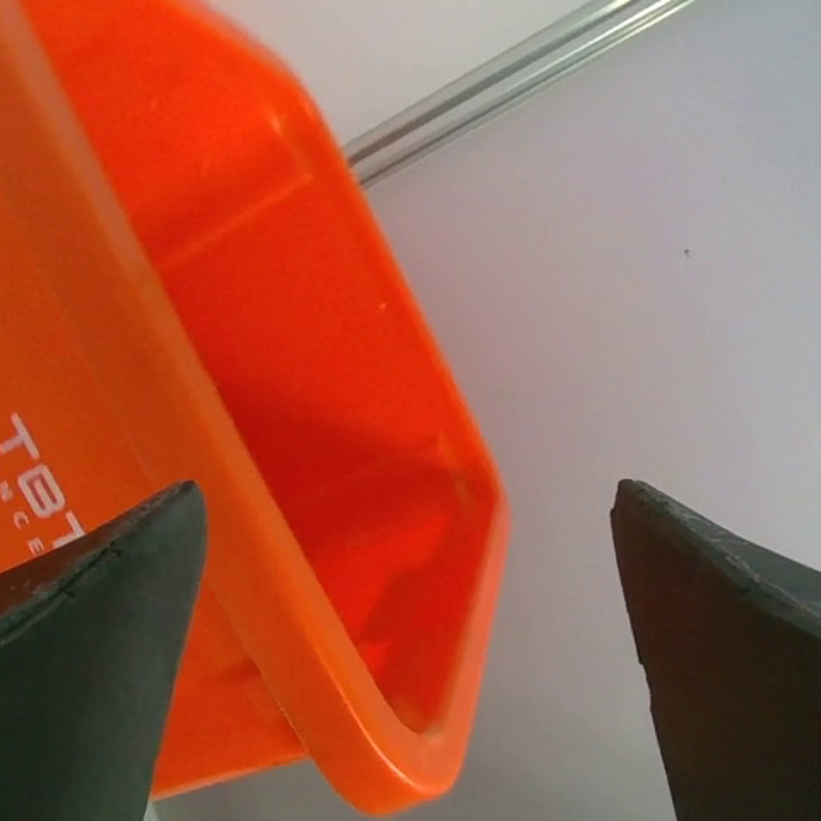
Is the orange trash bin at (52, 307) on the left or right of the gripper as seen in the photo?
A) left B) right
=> A) left
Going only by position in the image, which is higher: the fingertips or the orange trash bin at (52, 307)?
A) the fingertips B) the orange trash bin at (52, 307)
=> B) the orange trash bin at (52, 307)
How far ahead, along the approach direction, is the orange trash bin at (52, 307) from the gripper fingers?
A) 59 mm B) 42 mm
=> A) 59 mm
